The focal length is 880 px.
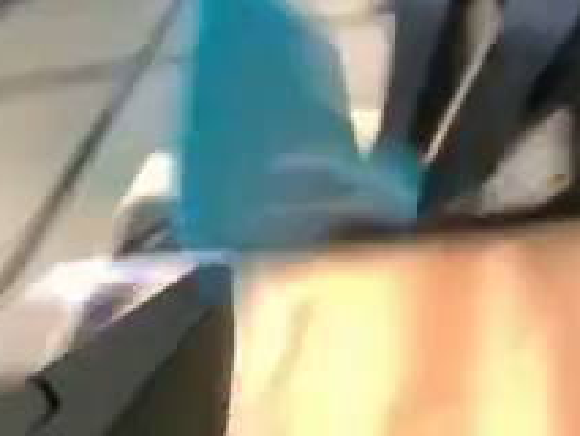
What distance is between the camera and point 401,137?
21.9cm

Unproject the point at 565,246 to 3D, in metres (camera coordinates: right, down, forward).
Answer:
(0.184, 0.019, 0.583)

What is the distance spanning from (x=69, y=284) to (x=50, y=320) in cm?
2.5

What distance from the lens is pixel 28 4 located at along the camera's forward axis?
397.8cm

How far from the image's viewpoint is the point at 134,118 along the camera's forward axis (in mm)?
2846

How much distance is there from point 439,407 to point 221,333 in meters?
0.441

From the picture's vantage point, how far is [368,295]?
1.998 feet

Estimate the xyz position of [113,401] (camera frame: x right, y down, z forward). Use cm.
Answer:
(-1.4, 1.5, 7.3)

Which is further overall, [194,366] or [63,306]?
[63,306]

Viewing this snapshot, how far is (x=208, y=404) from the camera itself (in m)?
0.092

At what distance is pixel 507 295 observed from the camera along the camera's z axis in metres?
0.564

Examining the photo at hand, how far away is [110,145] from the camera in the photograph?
9.062 ft

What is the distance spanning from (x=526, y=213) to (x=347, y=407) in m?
0.195

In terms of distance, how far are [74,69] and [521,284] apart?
2.930 m

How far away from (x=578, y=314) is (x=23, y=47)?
11.129ft

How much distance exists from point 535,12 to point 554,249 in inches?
15.49

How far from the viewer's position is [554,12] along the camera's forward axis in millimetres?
213

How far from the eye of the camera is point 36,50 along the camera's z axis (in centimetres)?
352.9

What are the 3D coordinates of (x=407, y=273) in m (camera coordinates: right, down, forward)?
(0.081, 0.038, 0.611)
